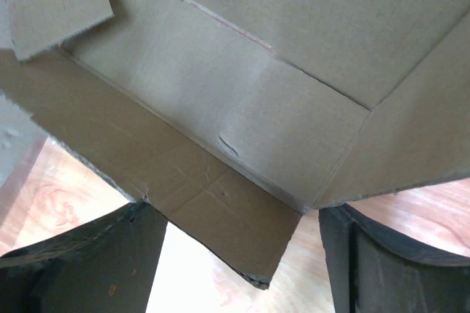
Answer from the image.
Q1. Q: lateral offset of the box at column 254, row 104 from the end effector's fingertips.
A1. Right 6 millimeters.

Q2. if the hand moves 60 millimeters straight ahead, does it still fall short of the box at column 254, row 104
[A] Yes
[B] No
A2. B

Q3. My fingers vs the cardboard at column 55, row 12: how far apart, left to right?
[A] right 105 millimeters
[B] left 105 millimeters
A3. B

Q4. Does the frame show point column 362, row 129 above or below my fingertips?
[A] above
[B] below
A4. A

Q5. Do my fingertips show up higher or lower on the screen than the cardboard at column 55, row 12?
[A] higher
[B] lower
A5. B

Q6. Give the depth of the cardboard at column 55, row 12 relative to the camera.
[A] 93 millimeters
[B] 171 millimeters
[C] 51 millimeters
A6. B

